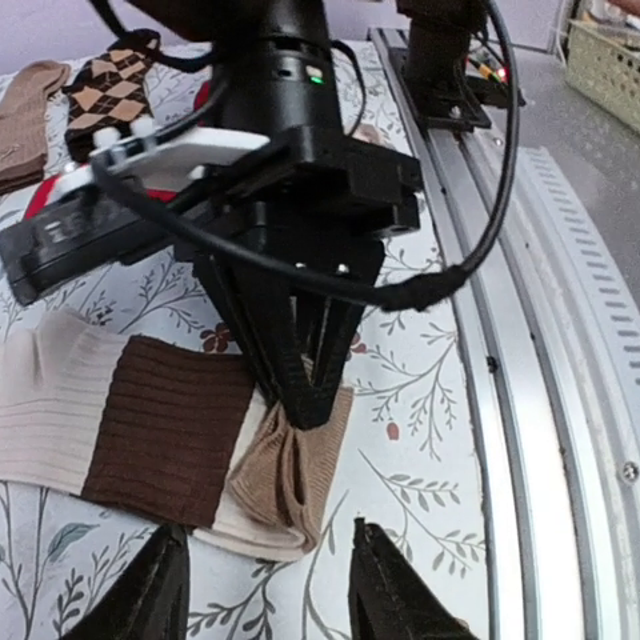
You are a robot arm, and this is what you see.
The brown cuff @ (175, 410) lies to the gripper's left.
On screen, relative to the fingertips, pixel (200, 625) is lower.
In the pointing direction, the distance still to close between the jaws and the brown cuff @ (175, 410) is 0.09 metres.
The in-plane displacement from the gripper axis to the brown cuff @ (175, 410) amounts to 0.04 metres left and 0.03 metres down.
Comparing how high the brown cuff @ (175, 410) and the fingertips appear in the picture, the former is higher.
